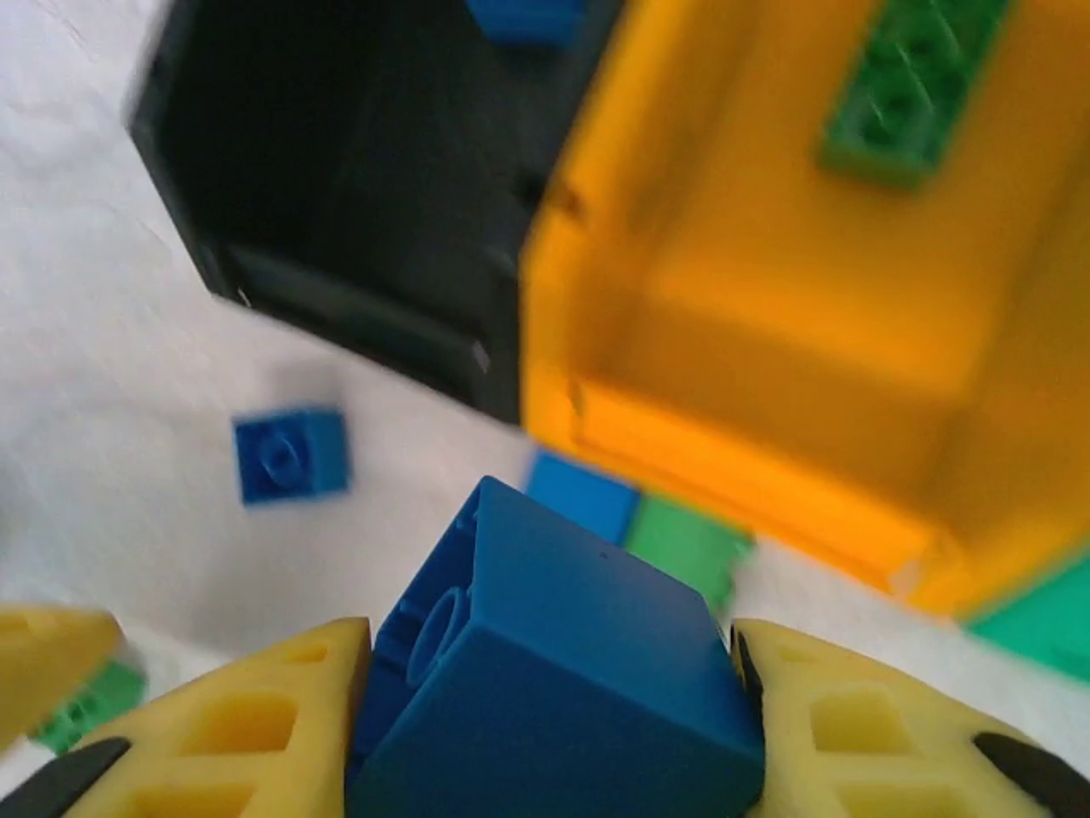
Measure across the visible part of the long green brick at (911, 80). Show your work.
Actual size ≈ 3.0 cm
Edge pixels: (860, 56), (965, 105)
Size in the image = √((965 - 860)² + (105 - 56)²) = 116 px
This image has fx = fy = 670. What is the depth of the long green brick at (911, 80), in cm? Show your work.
Depth = focal length × actual size / size in the image = 670 × 3.0 / 116 = 17.3 cm
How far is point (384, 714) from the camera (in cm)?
8.2
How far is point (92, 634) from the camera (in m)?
0.226
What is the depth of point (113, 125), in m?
0.275
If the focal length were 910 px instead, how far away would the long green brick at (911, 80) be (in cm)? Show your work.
Depth = focal length × actual size / size in the image = 910 × 3.0 / 116 = 23.5 cm
